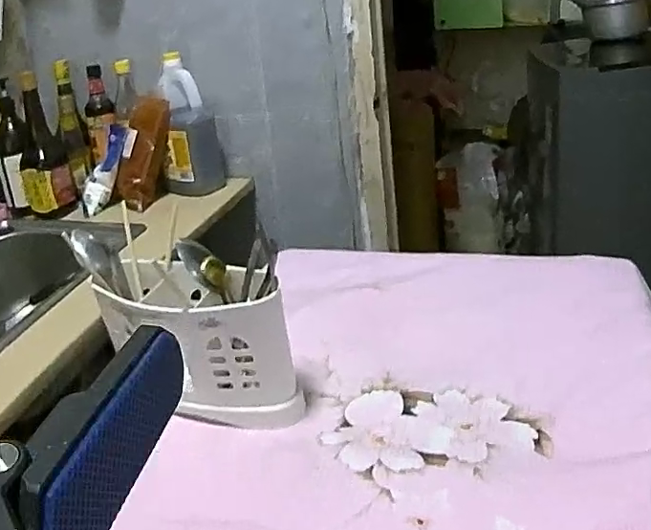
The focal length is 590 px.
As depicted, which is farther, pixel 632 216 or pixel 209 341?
pixel 632 216

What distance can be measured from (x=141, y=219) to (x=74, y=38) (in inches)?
17.60

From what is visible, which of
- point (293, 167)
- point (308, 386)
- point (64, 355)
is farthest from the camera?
point (293, 167)

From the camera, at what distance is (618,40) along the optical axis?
1.353 meters

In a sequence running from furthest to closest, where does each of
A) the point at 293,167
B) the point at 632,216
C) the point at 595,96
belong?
the point at 632,216 > the point at 595,96 > the point at 293,167

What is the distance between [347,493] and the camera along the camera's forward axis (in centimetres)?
42.2

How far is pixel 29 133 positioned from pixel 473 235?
145.8cm

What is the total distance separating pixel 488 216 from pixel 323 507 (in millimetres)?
1641

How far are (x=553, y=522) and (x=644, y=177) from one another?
1.124m

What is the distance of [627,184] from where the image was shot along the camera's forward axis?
124.5 centimetres

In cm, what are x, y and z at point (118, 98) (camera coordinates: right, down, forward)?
(-42.5, -31.5, 109.5)

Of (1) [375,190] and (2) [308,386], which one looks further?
(1) [375,190]

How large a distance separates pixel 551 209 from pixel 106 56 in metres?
1.118

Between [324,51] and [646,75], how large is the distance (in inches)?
29.32

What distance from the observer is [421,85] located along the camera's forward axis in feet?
6.233

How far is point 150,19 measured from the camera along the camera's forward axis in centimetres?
100.9

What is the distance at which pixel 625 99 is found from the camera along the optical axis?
3.795 feet

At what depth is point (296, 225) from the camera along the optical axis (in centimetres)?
112.0

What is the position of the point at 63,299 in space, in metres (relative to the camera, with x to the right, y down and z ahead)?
(-0.352, 0.058, 0.734)

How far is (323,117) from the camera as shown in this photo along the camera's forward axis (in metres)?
1.007

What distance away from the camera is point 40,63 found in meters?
1.123

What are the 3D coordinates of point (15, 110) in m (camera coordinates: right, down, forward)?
(-0.603, -0.262, 0.985)

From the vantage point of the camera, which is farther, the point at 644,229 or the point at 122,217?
the point at 644,229
